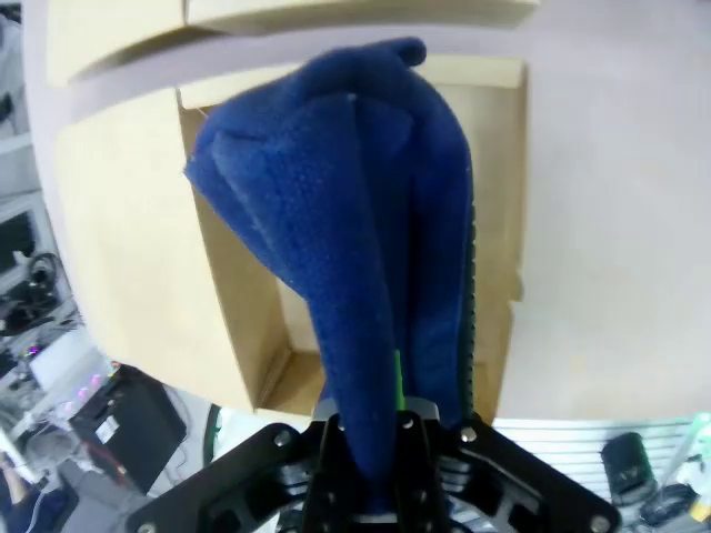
- Please tell me the depth of pixel x=318, y=463 as seen from the camera.
A: 0.14 m
B: 0.05 m
C: 0.09 m
D: 0.23 m
- C
- Which is the more faraway one, pixel x=668, y=224 or pixel x=28, y=373?
A: pixel x=668, y=224
B: pixel x=28, y=373
- B
- Estimate the camera's range to pixel x=604, y=80.
A: 0.21 m
B: 0.34 m
C: 0.13 m
D: 0.08 m
- A
